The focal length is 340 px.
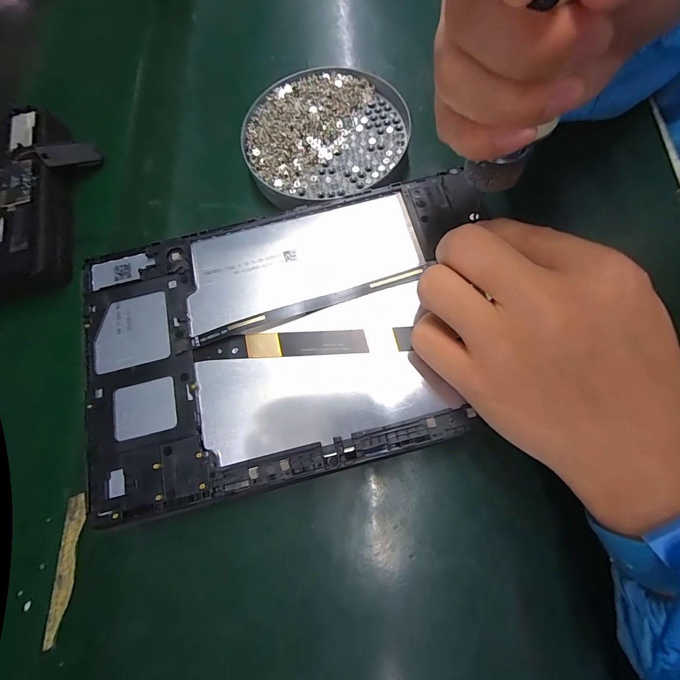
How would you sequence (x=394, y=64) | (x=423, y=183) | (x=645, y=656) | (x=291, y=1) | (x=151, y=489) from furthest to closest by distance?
(x=291, y=1)
(x=394, y=64)
(x=423, y=183)
(x=151, y=489)
(x=645, y=656)

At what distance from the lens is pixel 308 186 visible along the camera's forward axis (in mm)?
232

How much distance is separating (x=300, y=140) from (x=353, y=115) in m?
0.045

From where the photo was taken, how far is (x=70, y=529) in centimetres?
18.7

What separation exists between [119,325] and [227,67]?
237mm

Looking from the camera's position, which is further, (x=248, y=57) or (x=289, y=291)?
(x=248, y=57)

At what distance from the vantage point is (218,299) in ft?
0.640

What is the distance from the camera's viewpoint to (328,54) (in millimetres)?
280

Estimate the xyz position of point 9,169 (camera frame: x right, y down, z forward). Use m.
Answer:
(-0.230, -0.119, 0.240)

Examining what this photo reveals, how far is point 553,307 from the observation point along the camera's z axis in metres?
0.121

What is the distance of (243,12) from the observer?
30.4 centimetres

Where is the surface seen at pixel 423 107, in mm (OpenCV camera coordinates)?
(63, -175, 260)

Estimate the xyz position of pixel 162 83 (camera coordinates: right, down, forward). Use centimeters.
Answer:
(-14.1, -20.4, 27.4)

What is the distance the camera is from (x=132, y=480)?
6.60 inches

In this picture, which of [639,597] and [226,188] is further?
[226,188]

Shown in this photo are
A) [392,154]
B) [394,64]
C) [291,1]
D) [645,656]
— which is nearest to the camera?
[645,656]

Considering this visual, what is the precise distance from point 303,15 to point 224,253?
0.251m

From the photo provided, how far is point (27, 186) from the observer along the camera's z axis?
23.5 centimetres

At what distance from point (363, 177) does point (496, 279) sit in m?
0.138

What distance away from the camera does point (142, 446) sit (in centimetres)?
17.2

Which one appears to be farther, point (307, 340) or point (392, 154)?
point (392, 154)

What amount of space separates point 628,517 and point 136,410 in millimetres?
218

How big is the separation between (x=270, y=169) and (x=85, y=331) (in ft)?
0.496
